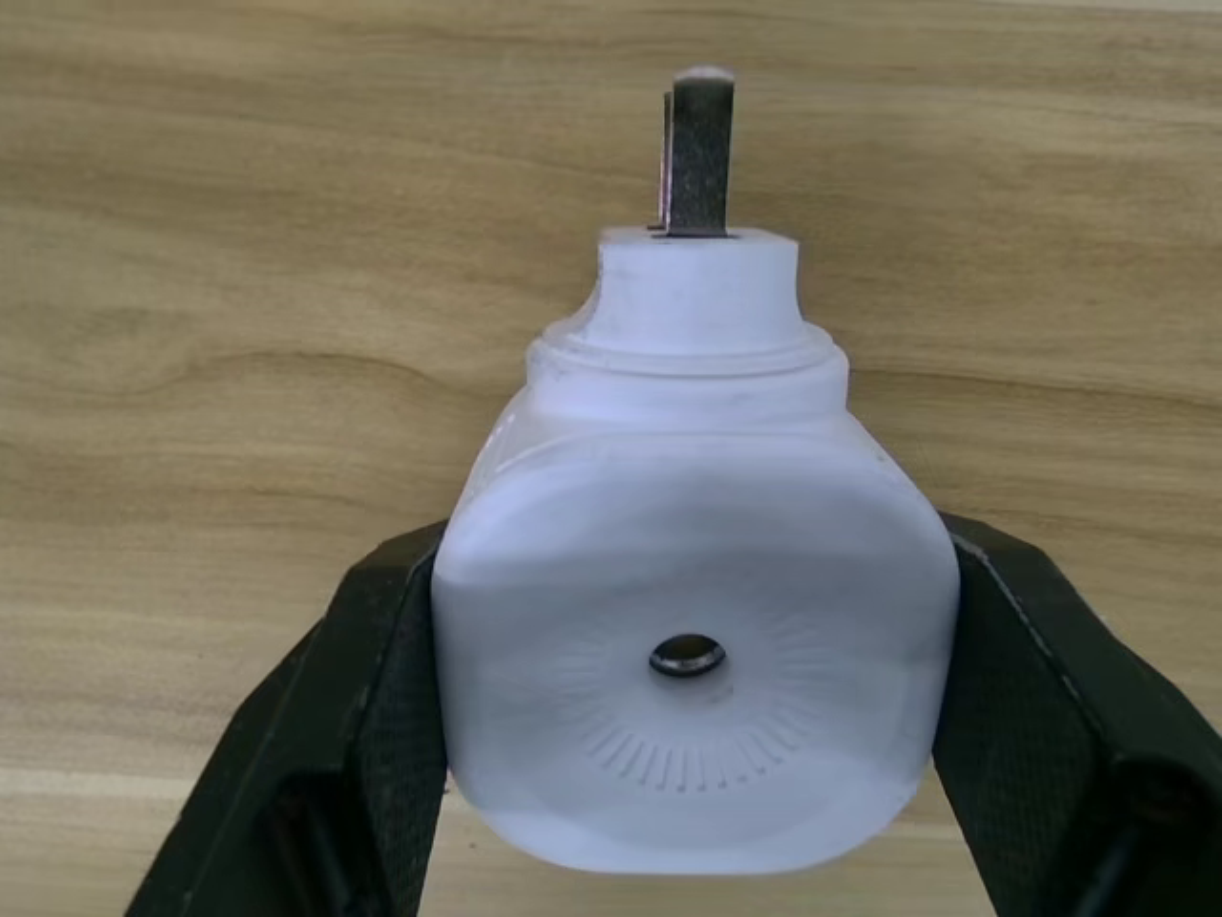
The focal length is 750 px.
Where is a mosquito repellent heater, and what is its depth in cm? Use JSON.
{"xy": [695, 650], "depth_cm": 8.2}
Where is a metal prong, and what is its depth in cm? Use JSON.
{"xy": [701, 153], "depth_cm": 7.7}
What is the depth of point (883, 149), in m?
0.109
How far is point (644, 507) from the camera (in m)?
0.071
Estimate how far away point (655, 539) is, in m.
0.072
